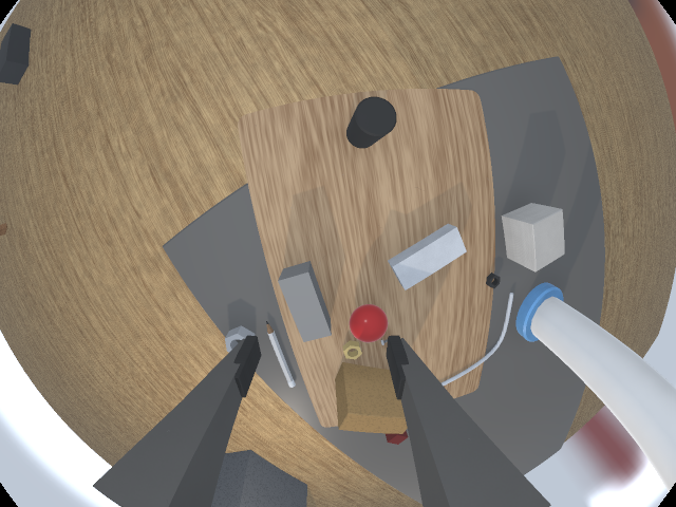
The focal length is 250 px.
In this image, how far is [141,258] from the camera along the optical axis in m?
0.895

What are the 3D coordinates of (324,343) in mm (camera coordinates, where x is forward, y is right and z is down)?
(280, -15, 104)

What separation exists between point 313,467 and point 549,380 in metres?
1.757

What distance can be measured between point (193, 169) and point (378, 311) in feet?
2.951

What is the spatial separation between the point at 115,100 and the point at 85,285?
0.990 m

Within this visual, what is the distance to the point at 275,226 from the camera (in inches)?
9.42

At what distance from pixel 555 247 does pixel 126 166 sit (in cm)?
133.3

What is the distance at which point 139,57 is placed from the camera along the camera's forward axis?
63.6 centimetres

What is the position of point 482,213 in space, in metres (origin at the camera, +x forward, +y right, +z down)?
(0.247, 0.159, -0.044)

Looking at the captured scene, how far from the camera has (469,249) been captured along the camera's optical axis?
0.845 ft

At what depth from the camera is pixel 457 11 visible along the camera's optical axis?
660 mm

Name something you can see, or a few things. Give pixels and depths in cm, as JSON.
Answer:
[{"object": "block", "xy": [305, 301], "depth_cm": 22.8}, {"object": "ball", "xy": [368, 323], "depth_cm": 23.3}, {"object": "cylinder", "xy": [371, 121], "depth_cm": 15.3}, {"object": "box", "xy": [368, 400], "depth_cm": 23.4}, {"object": "pencil", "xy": [280, 356], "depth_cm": 27.4}, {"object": "nut", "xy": [354, 353], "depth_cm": 28.1}]

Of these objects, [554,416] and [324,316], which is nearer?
[324,316]

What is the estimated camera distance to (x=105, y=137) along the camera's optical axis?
725 mm

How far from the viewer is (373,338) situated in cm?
23.6

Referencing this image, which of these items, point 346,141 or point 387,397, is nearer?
point 346,141

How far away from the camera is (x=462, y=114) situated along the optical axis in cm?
21.6

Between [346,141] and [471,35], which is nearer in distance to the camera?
[346,141]
